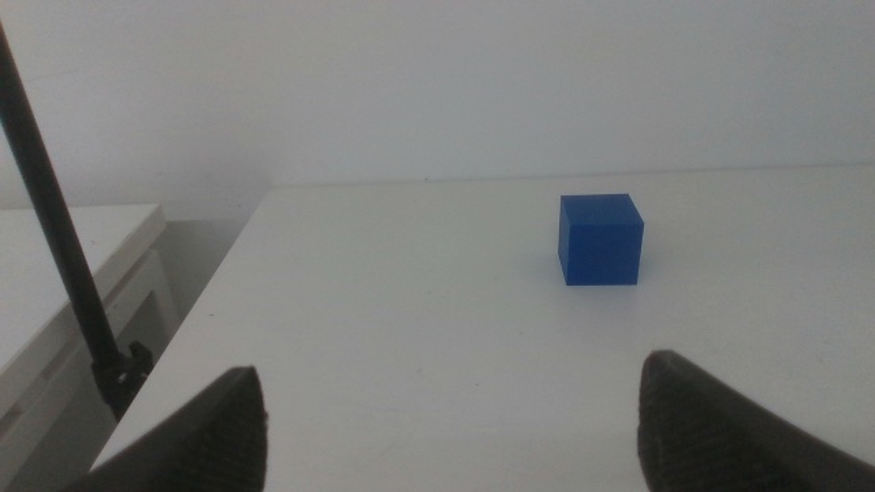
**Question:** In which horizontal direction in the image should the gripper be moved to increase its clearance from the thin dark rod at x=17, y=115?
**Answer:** right

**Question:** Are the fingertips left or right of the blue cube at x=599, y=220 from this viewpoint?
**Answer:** left

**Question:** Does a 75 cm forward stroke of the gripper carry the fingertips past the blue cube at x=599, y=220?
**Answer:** yes

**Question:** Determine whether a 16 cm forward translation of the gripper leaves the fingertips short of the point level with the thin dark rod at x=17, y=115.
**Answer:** yes

